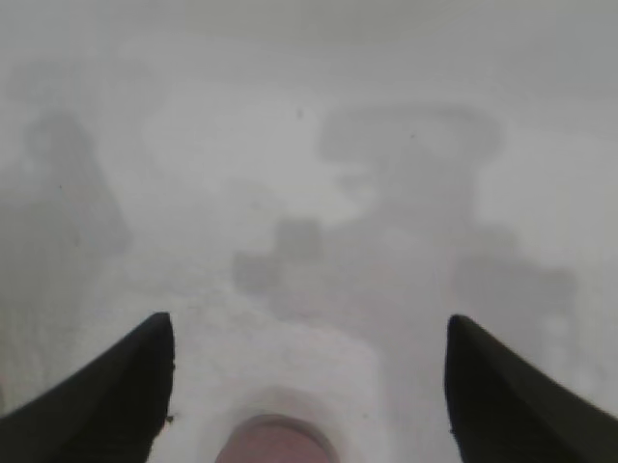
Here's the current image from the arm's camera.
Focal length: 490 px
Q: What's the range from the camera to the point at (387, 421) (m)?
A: 0.263 m
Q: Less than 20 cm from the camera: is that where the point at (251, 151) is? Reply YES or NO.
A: NO
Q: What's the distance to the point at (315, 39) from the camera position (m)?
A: 0.265 m
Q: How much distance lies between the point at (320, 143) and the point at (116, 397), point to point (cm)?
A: 19.6 cm
